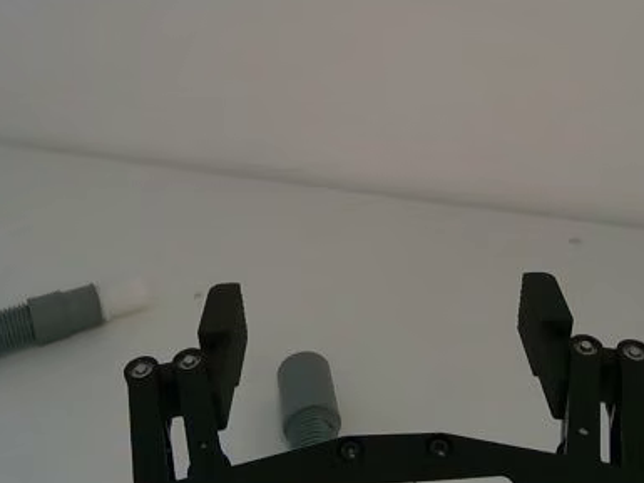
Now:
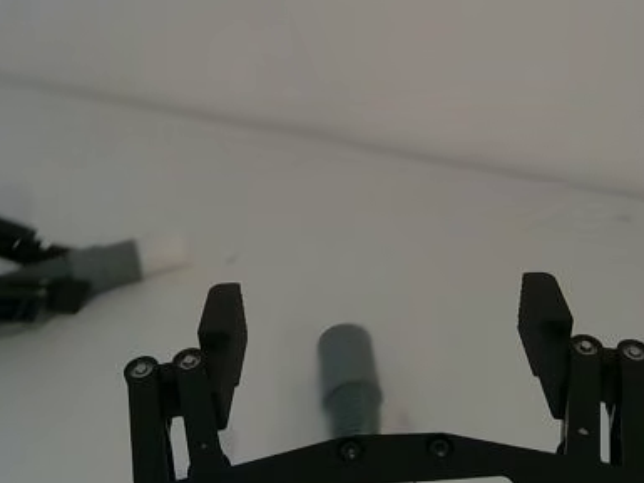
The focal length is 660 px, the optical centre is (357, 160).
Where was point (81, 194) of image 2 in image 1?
[42, 243]
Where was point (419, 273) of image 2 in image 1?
[376, 301]
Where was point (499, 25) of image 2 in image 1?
[443, 63]
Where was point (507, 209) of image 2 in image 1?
[460, 237]
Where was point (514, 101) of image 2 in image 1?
[463, 134]
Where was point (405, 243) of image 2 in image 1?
[362, 273]
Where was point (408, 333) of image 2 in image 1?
[367, 359]
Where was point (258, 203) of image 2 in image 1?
[218, 242]
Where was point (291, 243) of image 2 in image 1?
[252, 279]
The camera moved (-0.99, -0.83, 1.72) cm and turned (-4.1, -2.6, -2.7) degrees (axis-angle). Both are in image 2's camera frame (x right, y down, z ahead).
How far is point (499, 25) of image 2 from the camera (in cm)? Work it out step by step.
In image 1: (443, 63)
Lens distortion: small
With the camera's turn undone = (443, 63) rotated by (4.1, 2.6, 2.7) degrees = (481, 18)
Shift in x = 481 - 499 = -18 px
Pixels from centre = 481 - 357 = 124 px
Depth = (focal length * move right - pixels from centre * move ahead) / shift = (660 * (-0.99) - 124 * 1.72) / (-18) = (-653.4 - 213.28) / (-18) = -866.68 / (-18) = 48.1 cm
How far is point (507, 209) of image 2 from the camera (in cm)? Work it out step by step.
In image 1: (460, 237)
Lens distortion: small
With the camera's turn undone = (460, 237) rotated by (4.1, 2.6, 2.7) degrees = (488, 195)
Shift in x = 488 - 507 = -19 px
Pixels from centre = 488 - 357 = 131 px
Depth = (focal length * move right - pixels from centre * move ahead) / shift = (660 * (-0.99) - 131 * 1.72) / (-19) = (-653.4 - 225.32) / (-19) = -878.72 / (-19) = 46.2 cm
